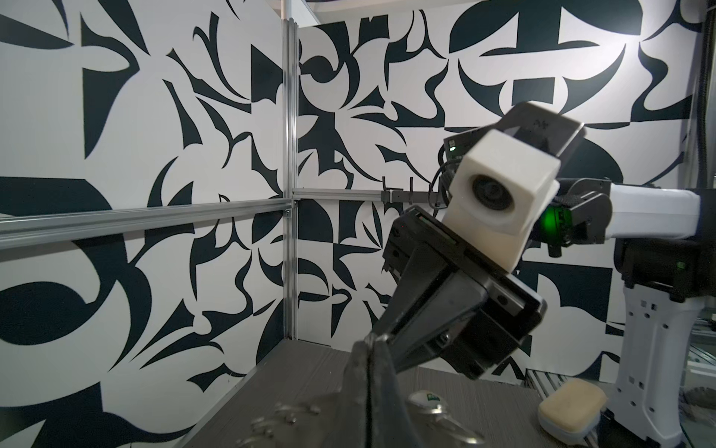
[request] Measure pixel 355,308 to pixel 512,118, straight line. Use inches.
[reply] It comes to 30.4in.
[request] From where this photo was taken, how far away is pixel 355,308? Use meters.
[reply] Pixel 355,308 sits about 0.803m away.
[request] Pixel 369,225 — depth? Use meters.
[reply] The camera is 0.770m from pixel 369,225.
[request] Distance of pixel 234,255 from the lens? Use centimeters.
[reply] Pixel 234,255 sits about 62.2cm away.
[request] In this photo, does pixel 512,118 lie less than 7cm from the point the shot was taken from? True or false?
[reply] false
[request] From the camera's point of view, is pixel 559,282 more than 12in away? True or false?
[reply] true
